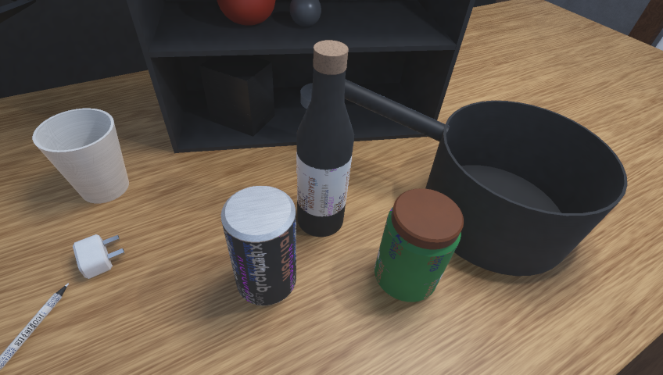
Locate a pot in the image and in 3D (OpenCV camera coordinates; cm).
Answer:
[517,170], at (27.8, -2.5, 56.1)

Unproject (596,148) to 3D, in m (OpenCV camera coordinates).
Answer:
(0.322, -0.048, 0.459)

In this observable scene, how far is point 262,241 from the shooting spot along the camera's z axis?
31.7 cm

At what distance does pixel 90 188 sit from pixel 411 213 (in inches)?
15.18

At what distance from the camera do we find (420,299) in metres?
0.408

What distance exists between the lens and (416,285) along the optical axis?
1.259ft

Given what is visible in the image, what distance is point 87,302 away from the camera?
1.288 ft

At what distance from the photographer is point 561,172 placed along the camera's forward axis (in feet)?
1.675

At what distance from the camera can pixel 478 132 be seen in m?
0.532

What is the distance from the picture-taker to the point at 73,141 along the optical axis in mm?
475

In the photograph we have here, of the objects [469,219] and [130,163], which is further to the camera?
[130,163]

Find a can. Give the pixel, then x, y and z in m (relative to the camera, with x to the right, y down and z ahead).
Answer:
(261, 243), at (-0.059, 0.047, 0.319)

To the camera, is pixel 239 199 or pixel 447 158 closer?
pixel 239 199

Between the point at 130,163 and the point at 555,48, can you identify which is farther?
the point at 555,48

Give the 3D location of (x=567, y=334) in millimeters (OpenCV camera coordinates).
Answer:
(250, 156, 400)

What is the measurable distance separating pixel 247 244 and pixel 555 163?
1.420 ft

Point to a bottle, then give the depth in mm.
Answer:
(324, 144), 367 mm

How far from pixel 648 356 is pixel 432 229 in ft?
4.344

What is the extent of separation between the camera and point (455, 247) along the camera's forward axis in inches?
13.97

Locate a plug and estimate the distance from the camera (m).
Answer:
(95, 255), 0.405 m

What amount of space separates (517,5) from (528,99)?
0.524 meters
